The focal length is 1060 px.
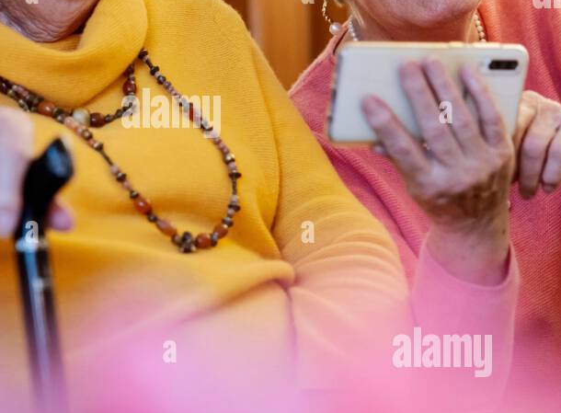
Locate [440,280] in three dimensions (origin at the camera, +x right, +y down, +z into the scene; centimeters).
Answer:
(13, 6, 89)

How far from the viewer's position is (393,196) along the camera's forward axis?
1073mm

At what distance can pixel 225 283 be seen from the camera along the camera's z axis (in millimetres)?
877

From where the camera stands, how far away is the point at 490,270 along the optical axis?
2.91ft

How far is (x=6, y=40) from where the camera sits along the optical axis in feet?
2.86

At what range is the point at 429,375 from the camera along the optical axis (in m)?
0.90

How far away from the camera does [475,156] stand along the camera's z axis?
0.81 meters

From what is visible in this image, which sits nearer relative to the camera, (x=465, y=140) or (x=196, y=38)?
(x=465, y=140)

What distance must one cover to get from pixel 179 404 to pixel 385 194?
1.10 ft

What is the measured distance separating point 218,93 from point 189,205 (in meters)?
0.13

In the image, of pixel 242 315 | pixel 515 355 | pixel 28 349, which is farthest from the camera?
pixel 515 355

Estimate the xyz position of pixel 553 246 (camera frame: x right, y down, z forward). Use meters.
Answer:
(0.27, 0.04, 1.07)

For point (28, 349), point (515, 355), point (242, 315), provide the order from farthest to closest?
point (515, 355) → point (242, 315) → point (28, 349)

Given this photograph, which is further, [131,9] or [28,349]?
[131,9]

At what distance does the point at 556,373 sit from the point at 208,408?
0.38 metres

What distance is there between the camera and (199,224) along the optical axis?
35.8 inches

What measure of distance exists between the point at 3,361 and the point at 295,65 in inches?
35.2

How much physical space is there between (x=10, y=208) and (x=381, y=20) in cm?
63

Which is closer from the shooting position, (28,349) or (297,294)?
(28,349)

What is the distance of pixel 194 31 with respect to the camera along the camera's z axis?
102 centimetres

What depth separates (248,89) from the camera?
3.30 ft

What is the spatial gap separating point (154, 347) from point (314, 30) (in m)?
0.86

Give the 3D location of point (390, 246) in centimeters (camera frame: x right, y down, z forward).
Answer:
(10, 4, 98)
